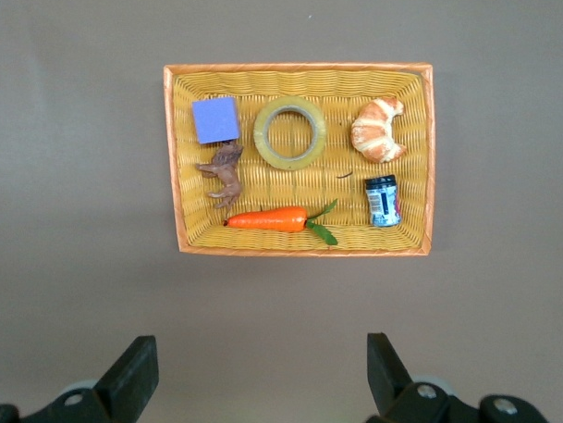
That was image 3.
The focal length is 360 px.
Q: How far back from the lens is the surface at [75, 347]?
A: 66.6 cm
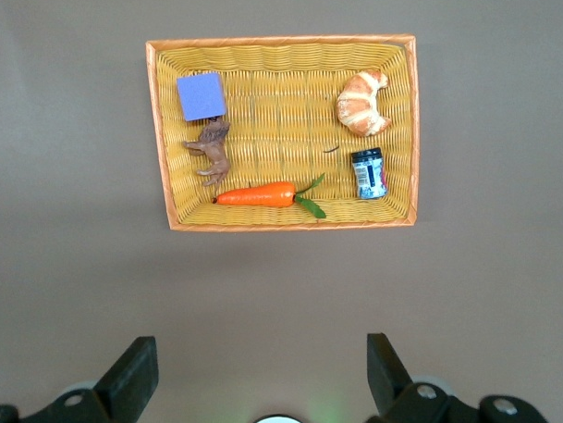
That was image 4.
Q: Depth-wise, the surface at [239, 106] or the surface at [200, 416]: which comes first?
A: the surface at [239, 106]
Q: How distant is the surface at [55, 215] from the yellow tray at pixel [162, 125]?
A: 27.4 cm
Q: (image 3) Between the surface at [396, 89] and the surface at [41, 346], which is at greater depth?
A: the surface at [41, 346]
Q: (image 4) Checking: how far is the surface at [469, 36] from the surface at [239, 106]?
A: 38.6 cm
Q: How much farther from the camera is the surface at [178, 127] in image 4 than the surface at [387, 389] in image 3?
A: 45.0 cm
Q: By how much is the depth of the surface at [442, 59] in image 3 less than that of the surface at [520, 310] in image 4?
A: 10.0 cm
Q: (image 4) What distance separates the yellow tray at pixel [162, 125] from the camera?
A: 53.3 cm
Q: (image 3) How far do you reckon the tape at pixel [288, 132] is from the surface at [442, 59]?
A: 26.9 cm
